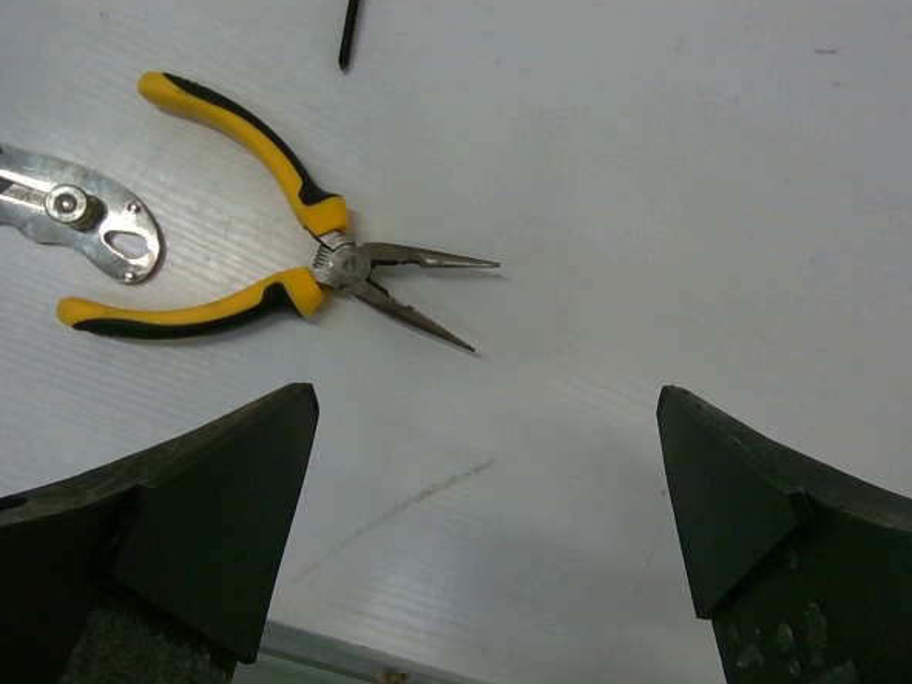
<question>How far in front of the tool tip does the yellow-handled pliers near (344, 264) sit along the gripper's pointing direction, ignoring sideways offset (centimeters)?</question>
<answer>Close to 8.4 cm.</answer>
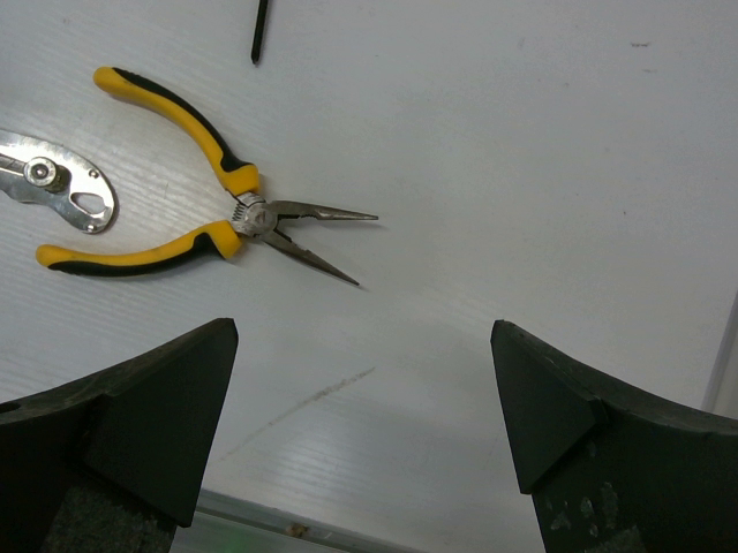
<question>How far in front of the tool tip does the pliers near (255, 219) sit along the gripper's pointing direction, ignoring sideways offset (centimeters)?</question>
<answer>Close to 8.1 cm.</answer>
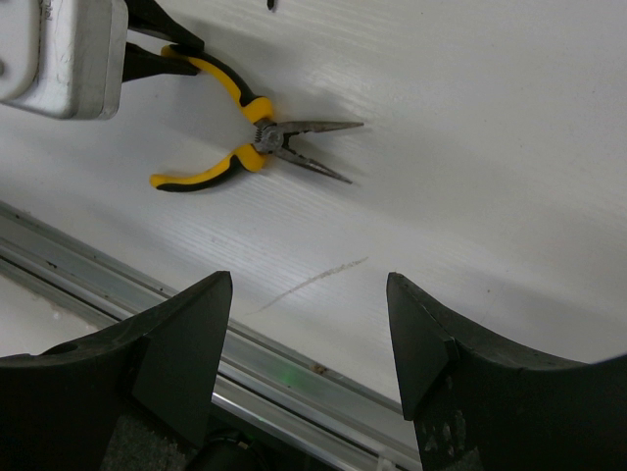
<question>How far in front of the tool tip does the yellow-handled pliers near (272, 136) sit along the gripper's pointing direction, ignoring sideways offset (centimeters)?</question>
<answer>Close to 12.4 cm.</answer>
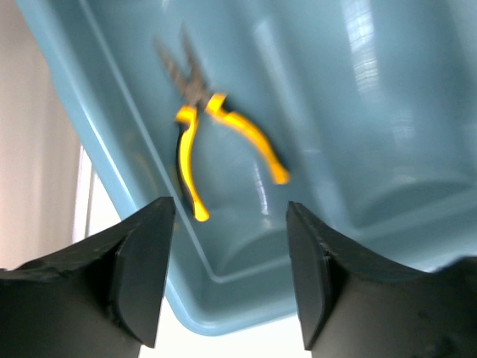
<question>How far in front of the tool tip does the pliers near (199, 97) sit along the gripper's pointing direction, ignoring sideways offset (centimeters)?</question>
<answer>Close to 13.4 cm.</answer>
